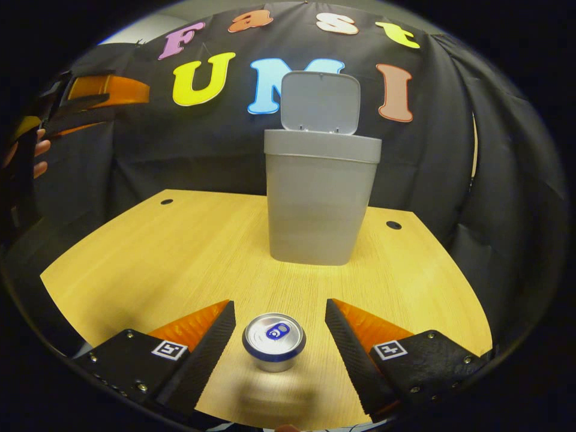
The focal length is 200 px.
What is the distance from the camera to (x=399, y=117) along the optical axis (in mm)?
548

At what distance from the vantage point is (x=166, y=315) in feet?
0.766

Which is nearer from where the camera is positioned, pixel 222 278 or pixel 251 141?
pixel 222 278

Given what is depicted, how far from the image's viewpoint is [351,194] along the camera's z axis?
310mm

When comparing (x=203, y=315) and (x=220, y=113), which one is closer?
(x=203, y=315)

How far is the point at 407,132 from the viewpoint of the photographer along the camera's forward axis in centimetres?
57.6

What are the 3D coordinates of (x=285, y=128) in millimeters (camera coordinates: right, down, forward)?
(-5, -254, 440)

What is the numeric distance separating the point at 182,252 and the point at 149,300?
0.513 ft

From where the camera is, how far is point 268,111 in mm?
593

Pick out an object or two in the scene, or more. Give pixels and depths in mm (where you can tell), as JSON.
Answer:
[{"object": "pop can", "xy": [274, 341]}, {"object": "wooden table", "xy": [165, 252], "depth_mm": 378}, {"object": "grey garbage bin", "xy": [318, 204], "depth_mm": 328}]

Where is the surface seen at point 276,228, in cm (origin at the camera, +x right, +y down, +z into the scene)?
(-2.1, 2.7, 36.6)

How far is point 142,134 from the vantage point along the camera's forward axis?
0.650 m

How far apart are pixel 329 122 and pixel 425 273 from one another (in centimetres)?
47.6

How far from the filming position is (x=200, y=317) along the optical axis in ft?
0.340

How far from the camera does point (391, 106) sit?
52.7 cm

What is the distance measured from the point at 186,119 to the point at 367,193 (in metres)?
0.772

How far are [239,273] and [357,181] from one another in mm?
289

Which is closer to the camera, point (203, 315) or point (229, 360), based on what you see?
point (203, 315)
